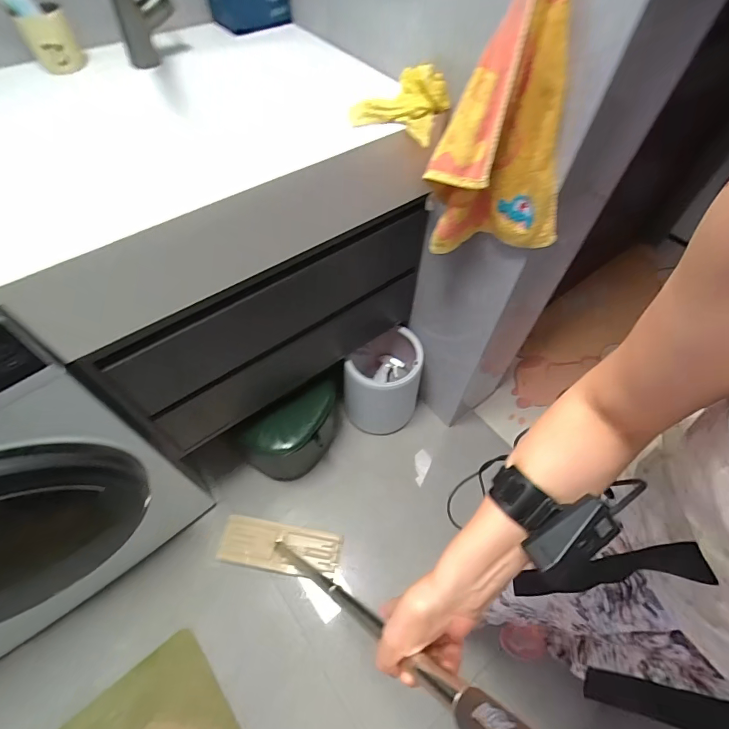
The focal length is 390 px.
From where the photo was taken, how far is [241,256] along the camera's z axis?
0.612 metres

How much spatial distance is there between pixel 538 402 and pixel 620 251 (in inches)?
33.44

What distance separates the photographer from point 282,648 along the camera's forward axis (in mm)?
955

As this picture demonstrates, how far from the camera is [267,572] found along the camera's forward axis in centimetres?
104.4

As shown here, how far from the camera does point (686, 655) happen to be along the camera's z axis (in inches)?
15.39

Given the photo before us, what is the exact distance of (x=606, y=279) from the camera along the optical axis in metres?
1.644

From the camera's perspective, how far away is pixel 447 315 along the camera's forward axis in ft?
3.406

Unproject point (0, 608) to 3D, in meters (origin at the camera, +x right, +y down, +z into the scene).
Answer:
(-0.768, 0.516, 0.832)

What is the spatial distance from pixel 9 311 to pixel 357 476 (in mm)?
967

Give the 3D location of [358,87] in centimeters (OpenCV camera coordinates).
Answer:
(-1.3, -56.7, 80.7)

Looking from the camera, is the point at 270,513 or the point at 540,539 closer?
the point at 540,539

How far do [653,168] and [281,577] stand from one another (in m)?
1.785

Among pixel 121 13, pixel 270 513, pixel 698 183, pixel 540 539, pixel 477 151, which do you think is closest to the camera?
pixel 540 539

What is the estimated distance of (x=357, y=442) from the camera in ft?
4.127

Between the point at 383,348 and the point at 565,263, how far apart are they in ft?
1.887

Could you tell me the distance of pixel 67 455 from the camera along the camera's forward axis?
2.020ft

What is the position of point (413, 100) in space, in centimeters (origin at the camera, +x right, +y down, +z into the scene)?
(8.0, -43.1, 64.2)

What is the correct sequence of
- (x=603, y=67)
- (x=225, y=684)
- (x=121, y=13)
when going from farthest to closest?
(x=225, y=684)
(x=121, y=13)
(x=603, y=67)

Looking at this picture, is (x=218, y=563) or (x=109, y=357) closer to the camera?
(x=109, y=357)

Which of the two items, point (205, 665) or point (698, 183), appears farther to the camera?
point (698, 183)

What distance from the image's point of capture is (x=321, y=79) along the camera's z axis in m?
0.817

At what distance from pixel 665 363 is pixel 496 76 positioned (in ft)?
1.591

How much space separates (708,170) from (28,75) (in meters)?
2.266
